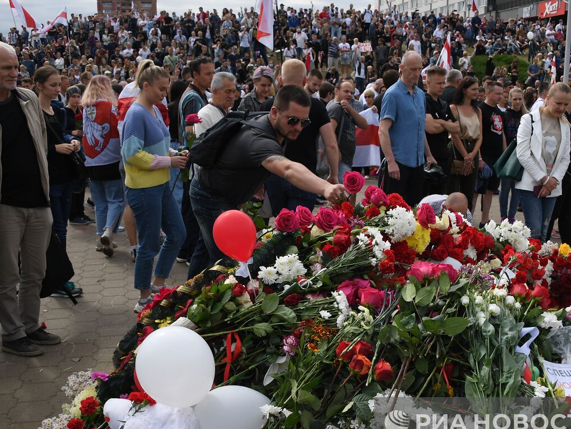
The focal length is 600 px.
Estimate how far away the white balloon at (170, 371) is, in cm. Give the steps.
Opposite edges: (175, 326), (175, 407)
Real size ≈ 29.7 cm
Size in pixels = 407 - 326 = 81 px
Depth = focal length · real size / size in pixels = 600 · 29.7 / 81 = 220.0 cm
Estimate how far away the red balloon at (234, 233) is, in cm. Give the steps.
Opposite edges: (238, 210), (238, 262)
Real size ≈ 22.9 cm
Size in pixels = 262 - 210 = 52 px
Depth = focal length · real size / size in pixels = 600 · 22.9 / 52 = 264.2 cm
